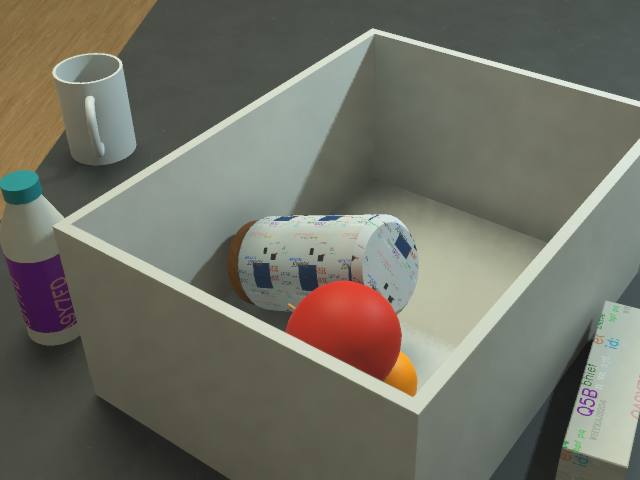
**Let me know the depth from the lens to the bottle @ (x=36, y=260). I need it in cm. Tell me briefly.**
Measured from the camera, the bottle @ (x=36, y=260) is 71.6cm away.

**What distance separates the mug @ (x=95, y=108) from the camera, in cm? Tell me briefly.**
The depth at the mug @ (x=95, y=108) is 96.3cm.

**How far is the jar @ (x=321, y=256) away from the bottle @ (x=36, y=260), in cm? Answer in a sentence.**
The vector from the jar @ (x=321, y=256) to the bottle @ (x=36, y=260) has a length of 23.2cm.

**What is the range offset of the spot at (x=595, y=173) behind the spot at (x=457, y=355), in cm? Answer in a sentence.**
The range offset of the spot at (x=595, y=173) beyond the spot at (x=457, y=355) is 28.3cm.

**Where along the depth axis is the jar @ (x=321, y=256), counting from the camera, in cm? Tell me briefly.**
The distance between the lens and the jar @ (x=321, y=256) is 68.8cm.

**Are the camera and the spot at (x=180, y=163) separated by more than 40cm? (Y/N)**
Y.

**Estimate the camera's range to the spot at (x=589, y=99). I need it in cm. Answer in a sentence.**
The distance between the lens and the spot at (x=589, y=99) is 75.9cm.

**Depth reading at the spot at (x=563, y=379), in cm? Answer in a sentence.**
The range from the camera to the spot at (x=563, y=379) is 72.3cm.

